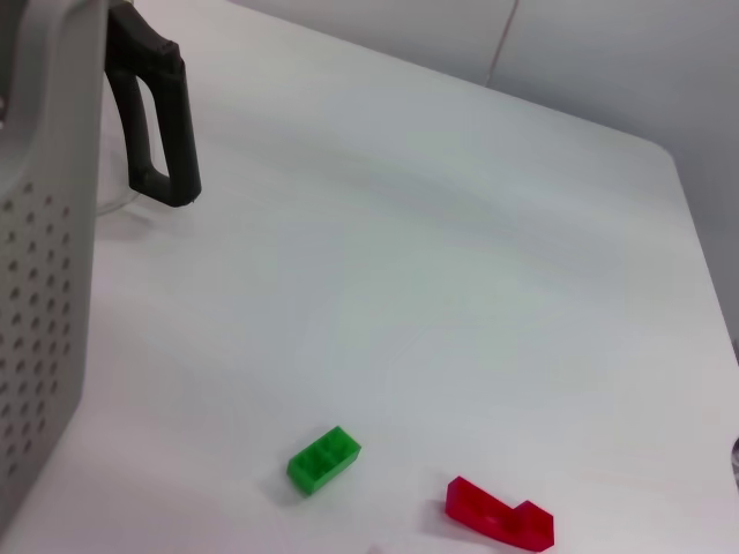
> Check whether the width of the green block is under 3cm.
Yes
